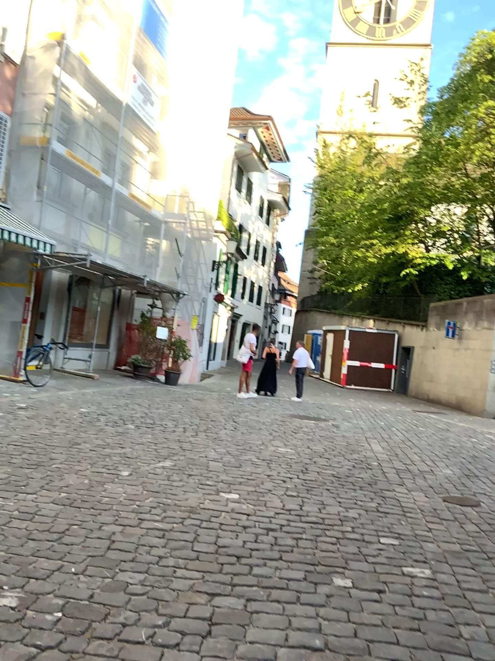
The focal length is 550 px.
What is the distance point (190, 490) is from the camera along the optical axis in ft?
13.8

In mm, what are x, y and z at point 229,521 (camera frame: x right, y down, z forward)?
(-112, 1304, 3619)

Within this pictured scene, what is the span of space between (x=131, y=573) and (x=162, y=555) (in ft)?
0.89

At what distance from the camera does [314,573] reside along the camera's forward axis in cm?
288

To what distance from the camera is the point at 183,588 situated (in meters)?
2.60

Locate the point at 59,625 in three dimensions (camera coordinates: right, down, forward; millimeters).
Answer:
(-756, 1215, 2217)

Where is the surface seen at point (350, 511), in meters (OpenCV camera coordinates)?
(0.78, 1.41, 4.13)

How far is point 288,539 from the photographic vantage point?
11.1ft

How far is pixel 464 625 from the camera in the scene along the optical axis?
251 centimetres

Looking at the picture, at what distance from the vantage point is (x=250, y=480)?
474 centimetres

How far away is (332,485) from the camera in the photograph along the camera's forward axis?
4.94 metres

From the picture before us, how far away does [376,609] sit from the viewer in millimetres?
2568

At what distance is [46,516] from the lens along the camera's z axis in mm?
3451

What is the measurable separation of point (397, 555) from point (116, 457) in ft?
8.40
